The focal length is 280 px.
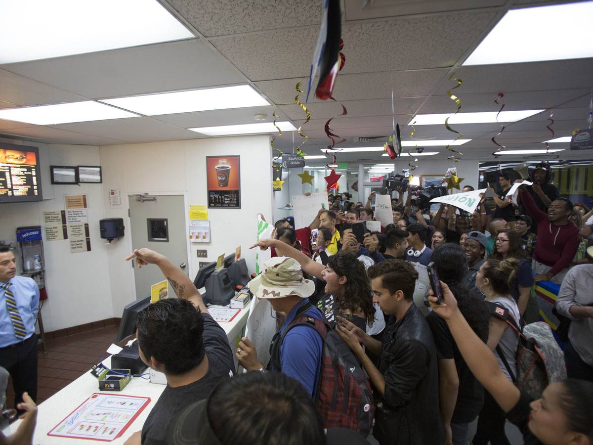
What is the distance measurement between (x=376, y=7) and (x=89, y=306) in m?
5.83

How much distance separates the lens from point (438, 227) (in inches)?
176

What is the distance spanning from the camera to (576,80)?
2183 millimetres

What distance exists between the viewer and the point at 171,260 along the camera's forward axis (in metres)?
4.74

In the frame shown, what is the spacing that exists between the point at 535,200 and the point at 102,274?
6.84 m

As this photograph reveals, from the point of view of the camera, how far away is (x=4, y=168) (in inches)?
139

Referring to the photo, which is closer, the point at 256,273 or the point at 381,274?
the point at 381,274

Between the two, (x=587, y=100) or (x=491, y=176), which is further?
(x=491, y=176)

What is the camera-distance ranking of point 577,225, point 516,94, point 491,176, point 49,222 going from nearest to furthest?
point 516,94
point 577,225
point 49,222
point 491,176

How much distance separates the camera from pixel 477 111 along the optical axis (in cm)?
312

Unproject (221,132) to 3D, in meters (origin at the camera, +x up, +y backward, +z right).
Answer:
(1.31, -4.03, -1.09)

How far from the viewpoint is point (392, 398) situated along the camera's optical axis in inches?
52.9

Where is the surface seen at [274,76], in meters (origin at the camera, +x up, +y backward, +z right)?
(1.07, -2.01, -0.16)

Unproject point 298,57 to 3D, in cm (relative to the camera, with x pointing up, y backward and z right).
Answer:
(103, -171, 1)

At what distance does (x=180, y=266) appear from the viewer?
4686 mm

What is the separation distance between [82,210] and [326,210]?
4.10 m

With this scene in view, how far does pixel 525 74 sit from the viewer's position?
202cm

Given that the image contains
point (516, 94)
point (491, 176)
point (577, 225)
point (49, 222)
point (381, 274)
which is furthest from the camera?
point (491, 176)

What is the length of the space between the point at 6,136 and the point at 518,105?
20.9ft

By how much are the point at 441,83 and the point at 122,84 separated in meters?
2.47

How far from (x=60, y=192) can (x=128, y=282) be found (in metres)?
1.81

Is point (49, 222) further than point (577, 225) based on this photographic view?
Yes

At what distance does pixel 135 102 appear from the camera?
8.35 feet
